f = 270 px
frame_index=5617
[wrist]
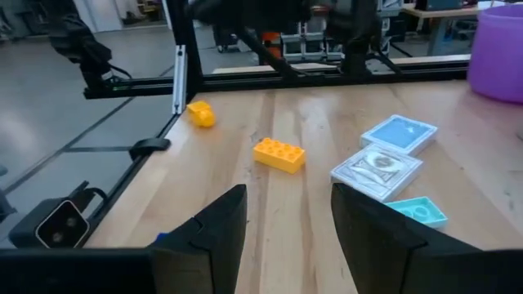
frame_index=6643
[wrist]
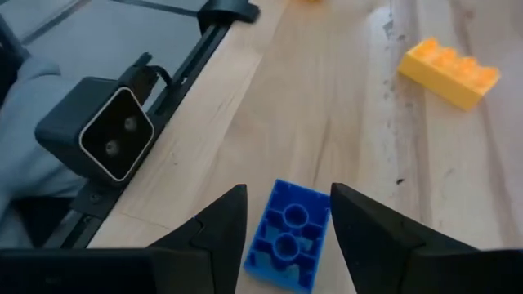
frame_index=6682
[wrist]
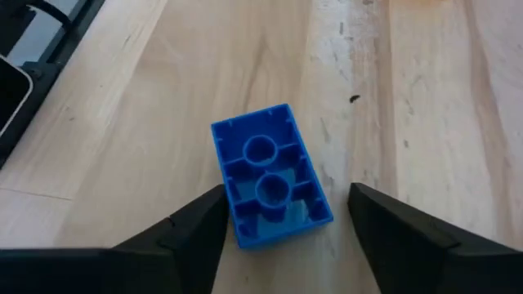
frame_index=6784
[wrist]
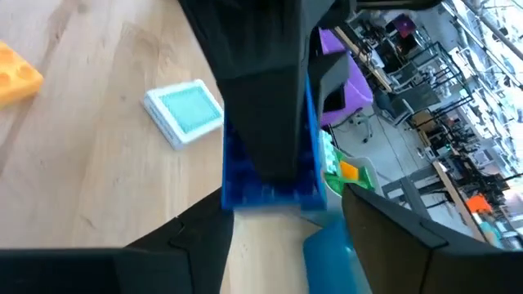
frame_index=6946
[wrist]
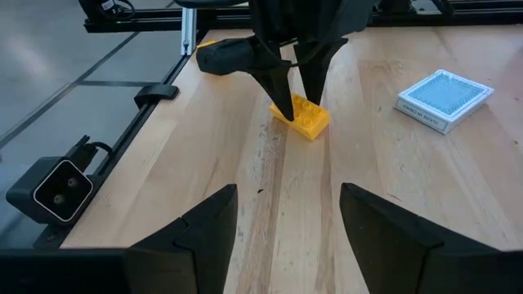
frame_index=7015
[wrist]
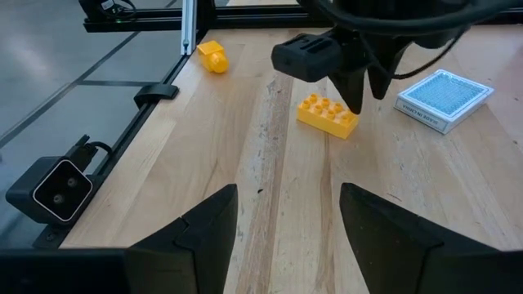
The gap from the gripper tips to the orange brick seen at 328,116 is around 7.8 inches.
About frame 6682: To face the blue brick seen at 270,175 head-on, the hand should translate 0.3 inches left and 0.6 inches up.
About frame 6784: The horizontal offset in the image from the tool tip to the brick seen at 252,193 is 0.6 inches left.
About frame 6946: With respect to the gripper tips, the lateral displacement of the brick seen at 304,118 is 1.4 inches right.
